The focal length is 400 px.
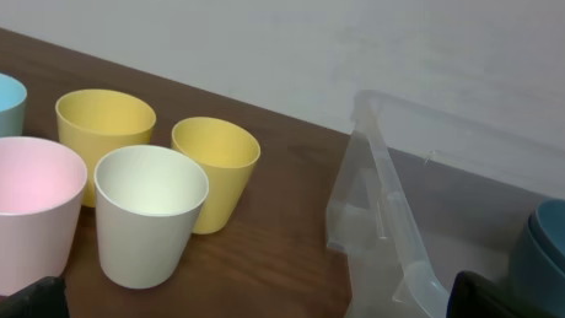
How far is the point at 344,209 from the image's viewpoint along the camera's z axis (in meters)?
0.38

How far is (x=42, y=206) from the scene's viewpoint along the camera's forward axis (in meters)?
0.27

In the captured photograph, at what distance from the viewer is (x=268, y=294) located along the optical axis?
12.64 inches

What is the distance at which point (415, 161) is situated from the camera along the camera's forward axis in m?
0.43

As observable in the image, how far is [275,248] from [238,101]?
323 millimetres

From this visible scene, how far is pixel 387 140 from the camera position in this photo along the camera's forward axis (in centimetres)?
41.7

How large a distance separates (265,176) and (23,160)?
0.867 ft

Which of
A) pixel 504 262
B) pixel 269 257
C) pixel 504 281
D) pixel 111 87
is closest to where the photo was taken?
pixel 269 257

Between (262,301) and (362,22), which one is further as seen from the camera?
(362,22)

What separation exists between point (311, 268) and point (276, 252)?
34mm

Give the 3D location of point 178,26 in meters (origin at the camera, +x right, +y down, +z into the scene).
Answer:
(-0.155, -0.198, 0.581)

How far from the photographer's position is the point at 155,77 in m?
0.61

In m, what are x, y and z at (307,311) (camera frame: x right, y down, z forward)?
(0.019, 0.121, 0.320)

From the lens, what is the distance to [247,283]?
0.32 metres

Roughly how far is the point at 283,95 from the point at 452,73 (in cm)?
24.5

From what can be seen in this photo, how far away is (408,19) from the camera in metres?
0.55

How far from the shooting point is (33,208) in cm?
27.1

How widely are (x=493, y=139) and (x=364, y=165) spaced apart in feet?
0.61

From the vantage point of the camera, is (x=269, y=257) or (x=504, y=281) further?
(x=504, y=281)

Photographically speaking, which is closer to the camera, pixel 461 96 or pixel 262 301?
pixel 262 301

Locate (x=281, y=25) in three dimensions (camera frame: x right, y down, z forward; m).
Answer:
(-0.002, -0.192, 0.571)

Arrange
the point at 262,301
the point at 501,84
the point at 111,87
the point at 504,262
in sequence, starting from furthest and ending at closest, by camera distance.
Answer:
the point at 501,84 > the point at 111,87 > the point at 504,262 > the point at 262,301

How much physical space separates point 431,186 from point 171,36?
1.374 feet
